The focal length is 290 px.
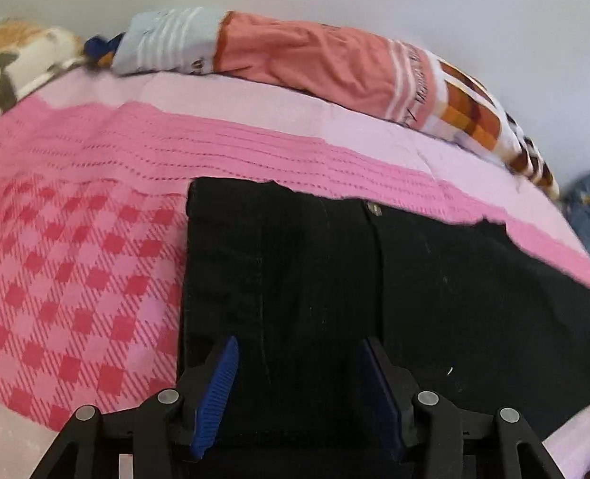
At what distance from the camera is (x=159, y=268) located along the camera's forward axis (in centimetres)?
15.5

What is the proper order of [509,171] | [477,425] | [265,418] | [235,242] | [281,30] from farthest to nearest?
[509,171] > [281,30] > [235,242] > [265,418] > [477,425]

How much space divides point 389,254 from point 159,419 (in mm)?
132

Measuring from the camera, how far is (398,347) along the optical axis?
0.132 meters

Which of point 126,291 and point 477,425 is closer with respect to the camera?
point 477,425

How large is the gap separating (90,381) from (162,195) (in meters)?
0.132

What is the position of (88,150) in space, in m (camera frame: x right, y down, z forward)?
(-0.179, -0.082, 0.202)

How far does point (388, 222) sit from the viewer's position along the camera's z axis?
167mm

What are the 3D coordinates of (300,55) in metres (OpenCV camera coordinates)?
(0.007, -0.277, 0.377)

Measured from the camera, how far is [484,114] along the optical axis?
0.430 metres

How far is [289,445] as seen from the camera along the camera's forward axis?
0.093 metres

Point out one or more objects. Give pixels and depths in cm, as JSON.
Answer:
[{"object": "pink blanket", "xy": [58, 253], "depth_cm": 13.8}, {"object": "bed", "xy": [367, 134], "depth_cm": 35.9}]

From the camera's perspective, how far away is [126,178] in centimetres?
19.2

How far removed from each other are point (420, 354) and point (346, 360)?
0.155ft

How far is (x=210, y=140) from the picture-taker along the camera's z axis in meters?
0.254

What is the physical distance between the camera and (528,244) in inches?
12.73

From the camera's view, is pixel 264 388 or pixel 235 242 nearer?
pixel 264 388

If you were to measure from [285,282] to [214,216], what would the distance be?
45mm
